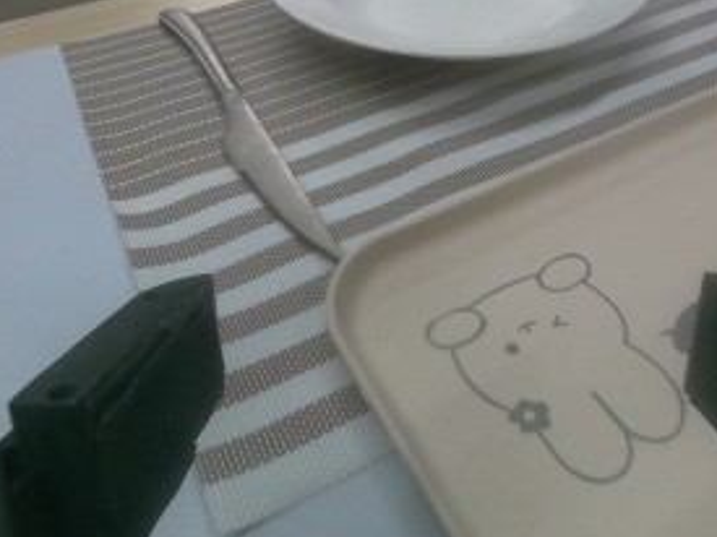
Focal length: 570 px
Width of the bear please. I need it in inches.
2.8 inches
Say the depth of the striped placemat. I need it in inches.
10.4 inches
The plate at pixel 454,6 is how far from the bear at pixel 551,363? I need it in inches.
9.2 inches
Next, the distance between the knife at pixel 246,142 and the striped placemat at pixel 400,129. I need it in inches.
2.8 inches
